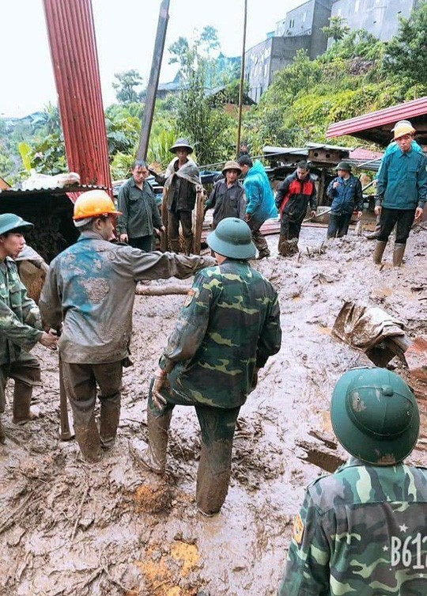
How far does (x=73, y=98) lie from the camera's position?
6238 mm

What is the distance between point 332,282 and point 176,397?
4.53 metres

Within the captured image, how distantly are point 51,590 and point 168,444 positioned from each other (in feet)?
4.10

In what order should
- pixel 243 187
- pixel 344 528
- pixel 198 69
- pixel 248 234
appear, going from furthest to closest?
pixel 198 69
pixel 243 187
pixel 248 234
pixel 344 528

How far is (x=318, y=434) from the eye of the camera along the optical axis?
365cm

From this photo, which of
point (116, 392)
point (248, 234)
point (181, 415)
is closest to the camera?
point (248, 234)

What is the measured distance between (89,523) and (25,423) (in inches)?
52.3

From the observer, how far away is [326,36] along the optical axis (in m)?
41.3

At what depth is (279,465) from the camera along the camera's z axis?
10.9ft

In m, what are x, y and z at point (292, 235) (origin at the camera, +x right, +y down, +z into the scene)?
(1.69, -1.34, 8.61)

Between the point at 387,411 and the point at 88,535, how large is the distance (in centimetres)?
232

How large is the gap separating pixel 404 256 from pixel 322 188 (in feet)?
32.2

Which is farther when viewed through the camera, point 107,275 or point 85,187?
point 85,187

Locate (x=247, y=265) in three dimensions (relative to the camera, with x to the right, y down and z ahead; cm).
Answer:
(21, -20, 250)

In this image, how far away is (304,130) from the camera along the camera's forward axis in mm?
28516

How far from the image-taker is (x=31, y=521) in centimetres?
272

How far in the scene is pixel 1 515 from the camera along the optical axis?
2707 millimetres

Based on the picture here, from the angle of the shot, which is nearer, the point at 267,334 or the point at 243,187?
the point at 267,334

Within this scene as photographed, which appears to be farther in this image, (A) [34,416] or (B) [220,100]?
(B) [220,100]

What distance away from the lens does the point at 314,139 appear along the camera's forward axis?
27.1m

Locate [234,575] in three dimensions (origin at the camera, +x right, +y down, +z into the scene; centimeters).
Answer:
(13, 172, 249)

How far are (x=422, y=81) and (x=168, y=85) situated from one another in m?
34.1

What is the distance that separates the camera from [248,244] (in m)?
2.47
